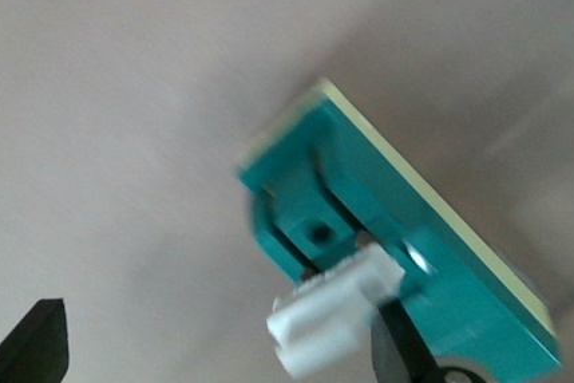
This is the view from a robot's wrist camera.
1. What width must the gripper clear to close on the lever (centimeters)? Reply in plain English.
Maybe 2.3 cm.
2. What would a ruler say the lever is, lengthwise (centimeters)? Reply in plain English.
Around 4.6 cm, longest side.
